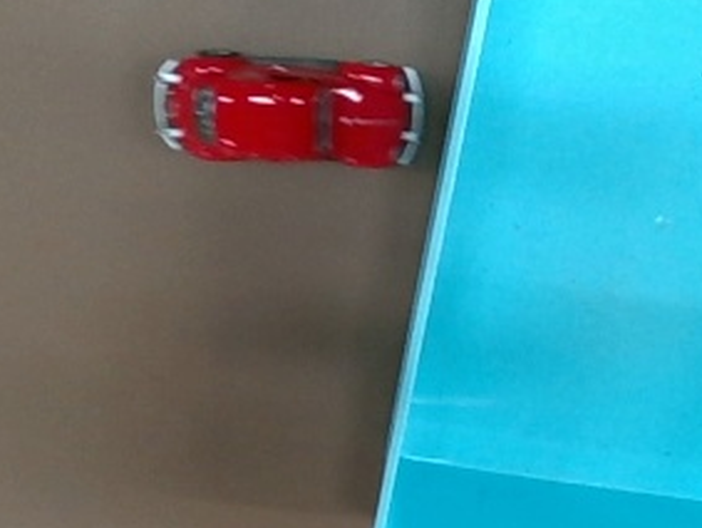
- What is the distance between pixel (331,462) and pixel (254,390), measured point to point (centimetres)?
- 5.9 cm
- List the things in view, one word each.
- car, box
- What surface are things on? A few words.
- A plain brown surface
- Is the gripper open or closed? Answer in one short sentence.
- The gripper can't be seen in this photo, so I can't tell.
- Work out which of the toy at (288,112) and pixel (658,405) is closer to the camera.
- the toy at (288,112)
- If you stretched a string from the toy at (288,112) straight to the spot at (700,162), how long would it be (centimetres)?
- 19.6 cm
